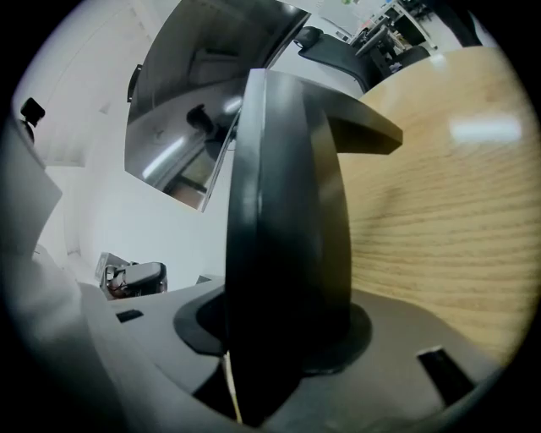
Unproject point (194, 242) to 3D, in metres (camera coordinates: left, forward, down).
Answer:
(0.611, 0.912, 0.222)

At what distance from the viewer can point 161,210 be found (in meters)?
0.824

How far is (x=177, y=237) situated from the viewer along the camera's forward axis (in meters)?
0.873

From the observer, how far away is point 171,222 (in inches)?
33.52

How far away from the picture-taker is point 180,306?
2.06 inches

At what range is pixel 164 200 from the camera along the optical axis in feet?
2.715

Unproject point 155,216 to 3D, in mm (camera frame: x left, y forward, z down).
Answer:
(921, 809, 13)

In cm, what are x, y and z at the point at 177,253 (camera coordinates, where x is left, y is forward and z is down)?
(77.0, 87.5, 31.7)

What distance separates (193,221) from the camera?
35.47 inches

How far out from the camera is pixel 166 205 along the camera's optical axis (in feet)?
2.741

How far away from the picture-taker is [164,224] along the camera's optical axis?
835 mm

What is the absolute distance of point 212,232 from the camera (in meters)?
0.944
